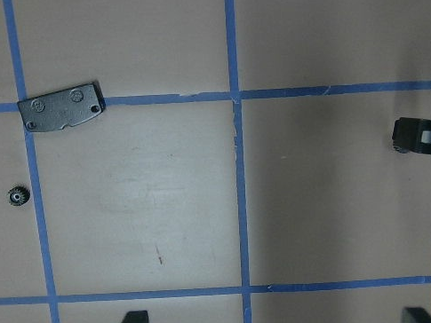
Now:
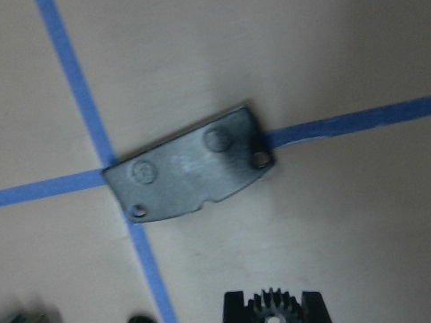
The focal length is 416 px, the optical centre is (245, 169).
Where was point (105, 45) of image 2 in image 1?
[33, 44]
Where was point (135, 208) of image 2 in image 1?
[30, 123]
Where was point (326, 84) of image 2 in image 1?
[130, 81]
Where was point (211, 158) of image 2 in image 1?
[72, 104]
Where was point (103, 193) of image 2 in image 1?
[16, 115]
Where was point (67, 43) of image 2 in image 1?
[15, 39]
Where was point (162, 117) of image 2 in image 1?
[53, 81]
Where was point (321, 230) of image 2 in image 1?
[122, 150]
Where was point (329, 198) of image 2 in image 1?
[127, 134]
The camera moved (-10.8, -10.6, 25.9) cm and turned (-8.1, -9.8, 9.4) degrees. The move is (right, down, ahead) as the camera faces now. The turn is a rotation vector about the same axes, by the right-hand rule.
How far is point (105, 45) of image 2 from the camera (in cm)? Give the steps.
Match in image 1: (33, 44)
Lens distortion: small
With the camera's turn undone = (33, 44) rotated by (8.1, 9.8, -9.4) degrees = (87, 19)
Disparity in y = 19 - 45 = -26 px
Pixels from centre = 19 - 169 = -150 px
Depth = (focal length × move down - pixels from centre × move ahead) / disparity = (416 × (-10.6) - (-150) × 25.9) / (-26) = (-4409.6 - (-3885)) / (-26) = -524.6 / (-26) = 20.2 cm
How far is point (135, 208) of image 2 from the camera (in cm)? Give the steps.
Match in image 1: (30, 123)
Lens distortion: small
With the camera's turn undone = (30, 123) rotated by (8.1, 9.8, -9.4) degrees = (101, 96)
Disparity in y = 96 - 208 = -112 px
Pixels from centre = 96 - 169 = -73 px
Depth = (focal length × move down - pixels from centre × move ahead) / disparity = (416 × (-10.6) - (-73) × 25.9) / (-112) = (-4409.6 - (-1890.7)) / (-112) = -2518.9 / (-112) = 22.5 cm
